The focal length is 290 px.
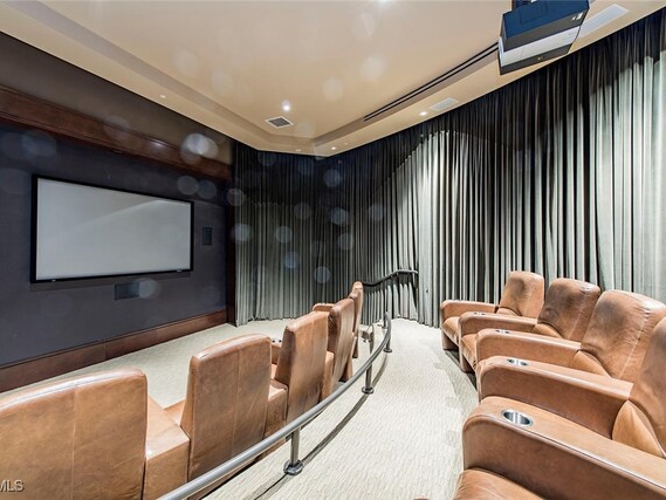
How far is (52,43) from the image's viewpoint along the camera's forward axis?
2.58 m

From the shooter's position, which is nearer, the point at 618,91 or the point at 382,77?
the point at 618,91

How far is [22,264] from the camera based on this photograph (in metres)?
2.75

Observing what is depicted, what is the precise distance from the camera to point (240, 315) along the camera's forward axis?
207 inches

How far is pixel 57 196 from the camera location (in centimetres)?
297

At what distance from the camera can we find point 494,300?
369 centimetres

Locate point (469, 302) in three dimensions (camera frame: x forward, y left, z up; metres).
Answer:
(3.33, -1.50, -0.58)

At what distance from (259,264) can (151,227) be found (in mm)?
2123

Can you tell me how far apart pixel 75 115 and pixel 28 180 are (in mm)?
830

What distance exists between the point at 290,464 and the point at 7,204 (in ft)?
11.5

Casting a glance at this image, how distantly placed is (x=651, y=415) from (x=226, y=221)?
5.37m

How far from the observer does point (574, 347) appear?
6.42 ft

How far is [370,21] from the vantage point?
8.66 feet

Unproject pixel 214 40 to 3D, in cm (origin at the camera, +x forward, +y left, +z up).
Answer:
(281, 117, 205)

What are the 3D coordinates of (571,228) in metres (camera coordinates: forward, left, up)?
(2.90, -2.24, 0.20)

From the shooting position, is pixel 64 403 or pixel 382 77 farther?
pixel 382 77

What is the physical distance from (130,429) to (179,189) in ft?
13.8

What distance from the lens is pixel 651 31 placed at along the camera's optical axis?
2421mm

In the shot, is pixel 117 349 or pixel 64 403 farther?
pixel 117 349

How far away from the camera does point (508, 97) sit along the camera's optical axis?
11.6 ft

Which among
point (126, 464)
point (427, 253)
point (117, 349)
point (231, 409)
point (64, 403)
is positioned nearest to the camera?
point (64, 403)

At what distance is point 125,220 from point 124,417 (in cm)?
350

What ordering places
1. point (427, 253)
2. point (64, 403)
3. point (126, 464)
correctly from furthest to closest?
1. point (427, 253)
2. point (126, 464)
3. point (64, 403)
